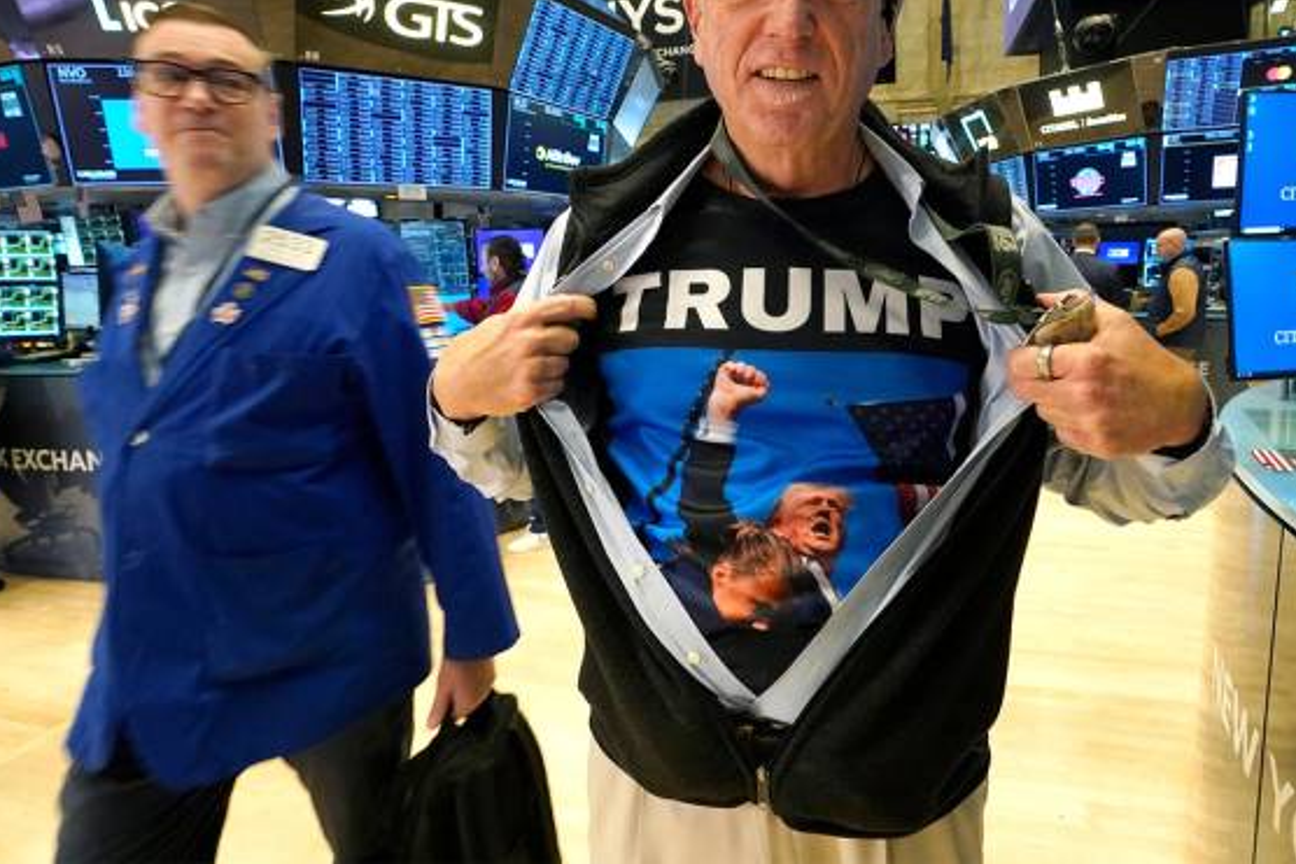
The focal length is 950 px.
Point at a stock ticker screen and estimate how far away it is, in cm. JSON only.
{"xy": [392, 131], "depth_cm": 353.1}
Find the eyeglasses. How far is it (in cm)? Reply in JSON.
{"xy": [185, 75], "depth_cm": 117.1}
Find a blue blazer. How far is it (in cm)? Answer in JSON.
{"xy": [276, 511], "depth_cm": 111.7}
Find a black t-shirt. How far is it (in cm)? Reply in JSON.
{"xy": [786, 408], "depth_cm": 91.3}
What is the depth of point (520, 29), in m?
3.732
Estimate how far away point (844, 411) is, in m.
0.907
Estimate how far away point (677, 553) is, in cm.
95.2
